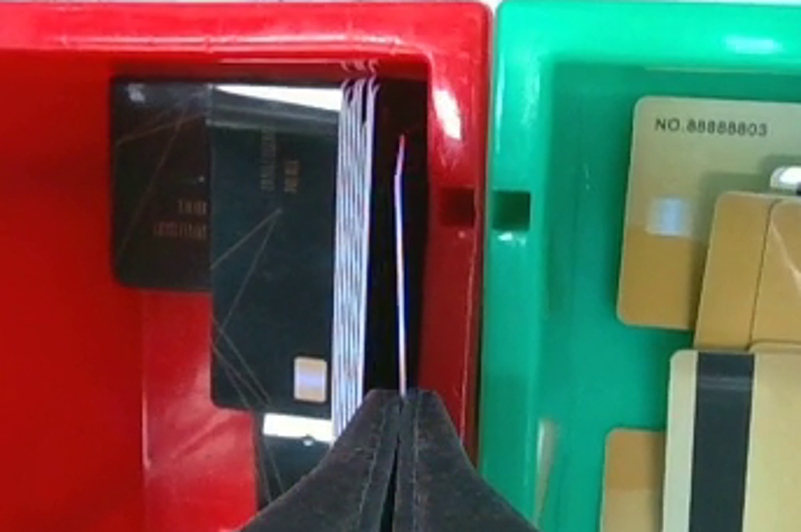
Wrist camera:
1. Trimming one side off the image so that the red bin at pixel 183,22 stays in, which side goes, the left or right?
right
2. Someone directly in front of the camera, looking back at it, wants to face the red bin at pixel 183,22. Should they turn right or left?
right
